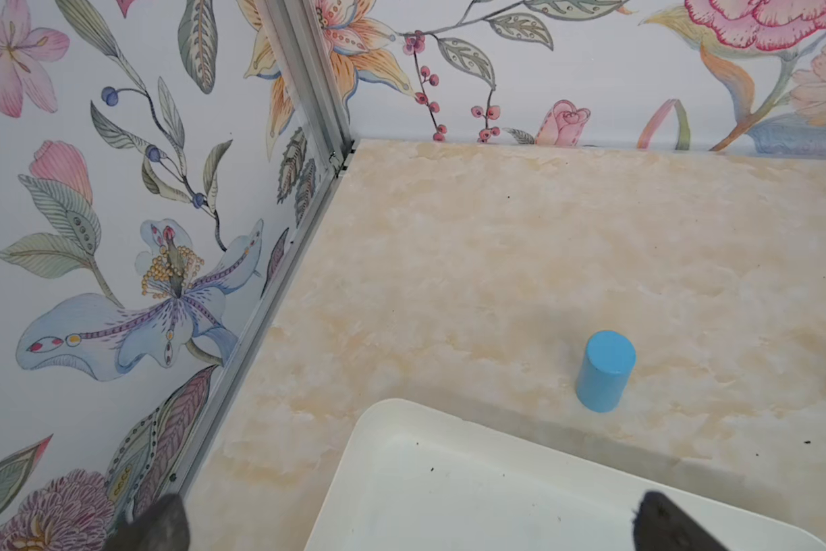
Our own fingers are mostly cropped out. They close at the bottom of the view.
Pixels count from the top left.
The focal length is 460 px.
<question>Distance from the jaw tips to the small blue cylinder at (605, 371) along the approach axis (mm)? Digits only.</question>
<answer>161</answer>
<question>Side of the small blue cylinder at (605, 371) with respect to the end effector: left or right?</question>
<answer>right</answer>
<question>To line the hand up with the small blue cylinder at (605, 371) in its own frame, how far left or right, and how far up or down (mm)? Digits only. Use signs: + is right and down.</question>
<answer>[119, 96]</answer>
